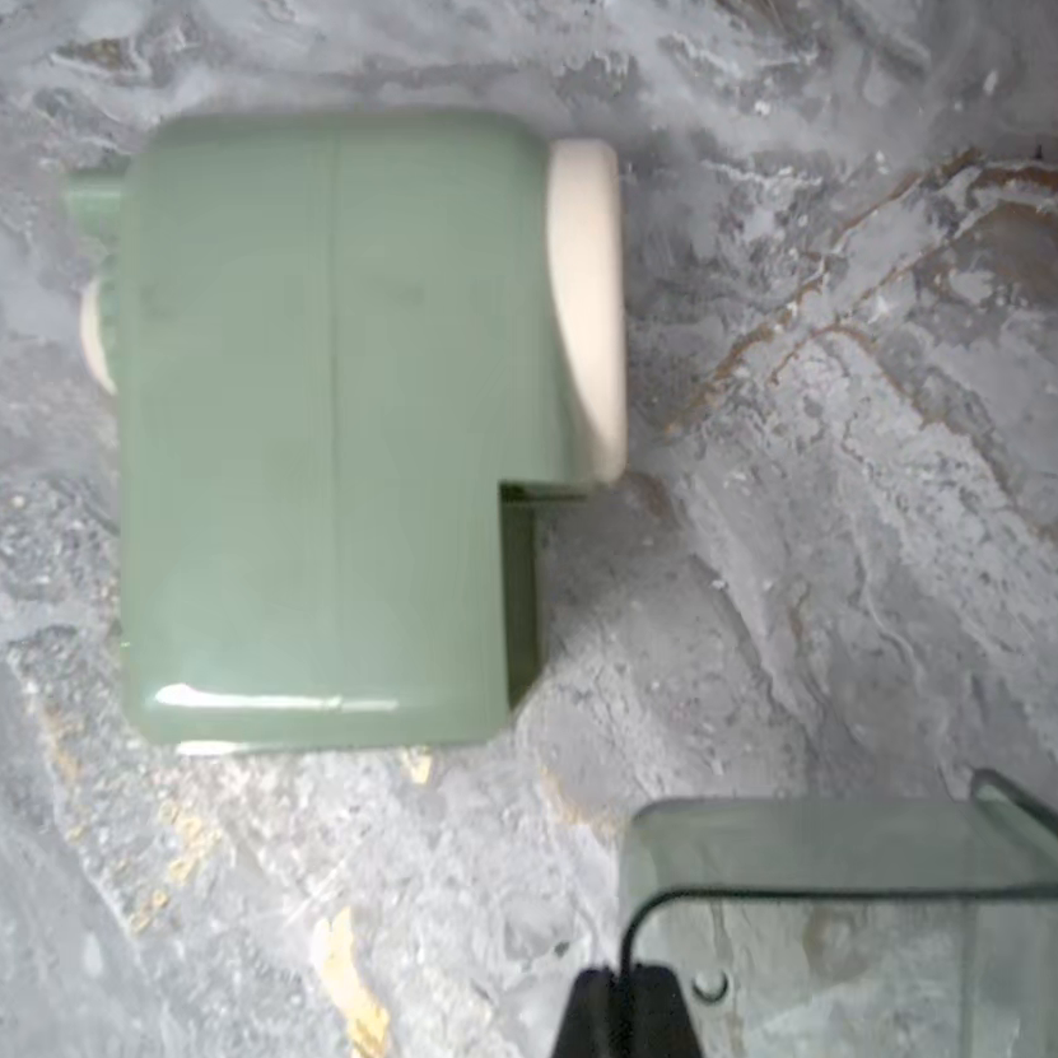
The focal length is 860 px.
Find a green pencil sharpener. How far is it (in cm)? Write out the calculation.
Location: (326, 422)
Opposite edges: (119, 438), (626, 420)
Size in pixels = sqrt((626 - 119)**2 + (438 - 420)**2) = 507 px
Real size ~ 6.2 cm
Depth = focal length * real size / size in pixels = 860 * 6.2 / 507 = 10.5 cm
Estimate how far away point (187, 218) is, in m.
0.10
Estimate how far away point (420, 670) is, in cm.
10.3
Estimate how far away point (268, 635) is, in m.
0.10
